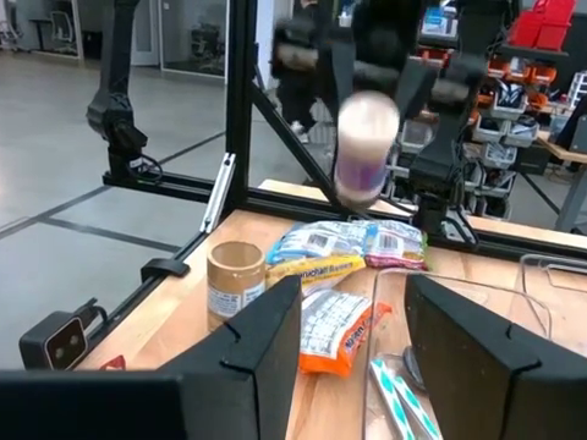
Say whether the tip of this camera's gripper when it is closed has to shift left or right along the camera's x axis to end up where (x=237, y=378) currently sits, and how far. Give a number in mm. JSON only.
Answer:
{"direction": "left", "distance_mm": 24}

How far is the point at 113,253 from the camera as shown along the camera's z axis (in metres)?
2.15

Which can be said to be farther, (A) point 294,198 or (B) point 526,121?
(B) point 526,121

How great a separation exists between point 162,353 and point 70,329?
92 mm

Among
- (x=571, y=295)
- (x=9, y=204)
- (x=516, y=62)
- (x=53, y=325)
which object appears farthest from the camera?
(x=9, y=204)

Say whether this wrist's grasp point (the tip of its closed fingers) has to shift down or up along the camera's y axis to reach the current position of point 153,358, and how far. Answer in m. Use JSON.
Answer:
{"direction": "down", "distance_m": 0.125}

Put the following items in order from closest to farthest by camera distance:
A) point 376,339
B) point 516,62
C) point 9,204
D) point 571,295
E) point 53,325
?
point 53,325
point 376,339
point 571,295
point 516,62
point 9,204

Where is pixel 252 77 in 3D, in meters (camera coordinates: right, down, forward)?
(-0.067, -0.238, 0.671)

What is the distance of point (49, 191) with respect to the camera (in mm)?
2787

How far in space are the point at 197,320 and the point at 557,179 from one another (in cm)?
392.5

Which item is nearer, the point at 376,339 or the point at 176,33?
the point at 376,339

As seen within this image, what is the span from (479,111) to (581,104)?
466 mm

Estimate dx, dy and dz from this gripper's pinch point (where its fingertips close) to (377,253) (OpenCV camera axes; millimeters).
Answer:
(113, 32, 496)

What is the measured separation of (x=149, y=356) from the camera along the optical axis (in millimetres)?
421

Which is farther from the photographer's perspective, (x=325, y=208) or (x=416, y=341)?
(x=325, y=208)

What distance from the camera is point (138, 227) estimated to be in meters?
2.43

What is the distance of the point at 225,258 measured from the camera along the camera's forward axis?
0.42m

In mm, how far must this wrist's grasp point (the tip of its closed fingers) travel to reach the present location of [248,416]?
57

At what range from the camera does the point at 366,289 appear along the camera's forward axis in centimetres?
56.5

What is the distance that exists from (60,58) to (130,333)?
685.4 centimetres

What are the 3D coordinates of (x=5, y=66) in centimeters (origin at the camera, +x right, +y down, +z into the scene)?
(-376.2, -200.9, 538.2)

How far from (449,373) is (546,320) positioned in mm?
561

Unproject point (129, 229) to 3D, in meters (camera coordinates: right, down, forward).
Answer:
(-0.971, 0.055, 2.404)

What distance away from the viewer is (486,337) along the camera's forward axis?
2.65 inches

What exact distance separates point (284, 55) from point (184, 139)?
3.48 metres

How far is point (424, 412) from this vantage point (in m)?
0.37

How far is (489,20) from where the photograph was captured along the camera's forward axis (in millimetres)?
578
